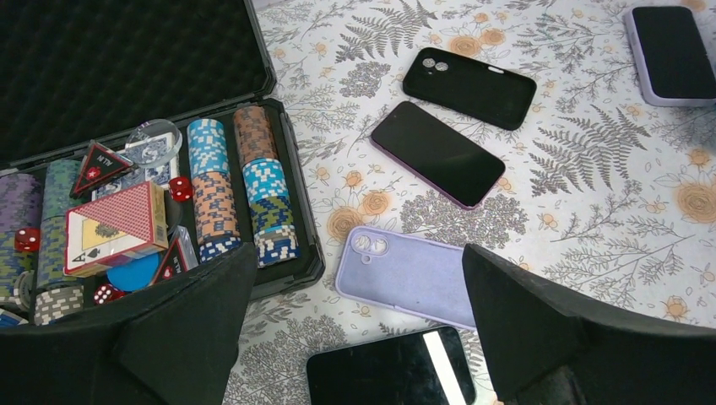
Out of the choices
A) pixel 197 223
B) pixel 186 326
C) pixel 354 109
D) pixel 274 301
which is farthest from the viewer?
pixel 354 109

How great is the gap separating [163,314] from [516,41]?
522mm

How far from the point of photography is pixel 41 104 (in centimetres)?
40.2

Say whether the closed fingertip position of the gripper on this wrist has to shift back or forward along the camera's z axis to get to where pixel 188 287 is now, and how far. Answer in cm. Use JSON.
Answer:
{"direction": "back", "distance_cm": 5.2}

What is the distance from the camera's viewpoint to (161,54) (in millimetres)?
402

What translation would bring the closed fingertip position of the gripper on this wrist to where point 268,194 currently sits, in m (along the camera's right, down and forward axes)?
(-0.084, -0.030, 0.191)

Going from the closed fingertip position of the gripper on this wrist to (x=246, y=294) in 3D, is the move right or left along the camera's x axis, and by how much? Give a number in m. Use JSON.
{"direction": "left", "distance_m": 0.043}

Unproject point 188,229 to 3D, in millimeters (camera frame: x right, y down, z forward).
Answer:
(-165, 23, 348)

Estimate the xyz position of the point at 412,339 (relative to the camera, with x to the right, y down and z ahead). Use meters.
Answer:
(0.049, 0.124, 0.336)

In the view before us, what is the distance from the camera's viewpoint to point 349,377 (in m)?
0.328

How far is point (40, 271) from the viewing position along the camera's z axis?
0.331 metres

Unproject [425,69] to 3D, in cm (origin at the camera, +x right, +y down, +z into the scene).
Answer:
(8.3, -17.5, 46.3)

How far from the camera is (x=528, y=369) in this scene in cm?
9.0

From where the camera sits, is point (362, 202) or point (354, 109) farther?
point (354, 109)

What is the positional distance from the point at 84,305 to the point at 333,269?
0.231m

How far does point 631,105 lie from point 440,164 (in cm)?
24.1

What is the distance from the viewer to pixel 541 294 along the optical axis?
3.53 inches

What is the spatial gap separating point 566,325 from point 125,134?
0.457m

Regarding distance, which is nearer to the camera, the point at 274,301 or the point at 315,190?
the point at 274,301

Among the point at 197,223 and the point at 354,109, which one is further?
the point at 354,109

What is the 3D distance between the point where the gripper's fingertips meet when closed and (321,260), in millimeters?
199

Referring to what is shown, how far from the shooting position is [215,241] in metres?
0.326

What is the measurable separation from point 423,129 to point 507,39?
185 mm

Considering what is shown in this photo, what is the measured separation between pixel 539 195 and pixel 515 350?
1.085 feet

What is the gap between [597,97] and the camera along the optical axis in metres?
0.428

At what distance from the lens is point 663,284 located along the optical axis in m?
0.342

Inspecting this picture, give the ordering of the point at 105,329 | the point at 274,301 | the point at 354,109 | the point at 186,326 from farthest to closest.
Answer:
the point at 354,109, the point at 274,301, the point at 186,326, the point at 105,329
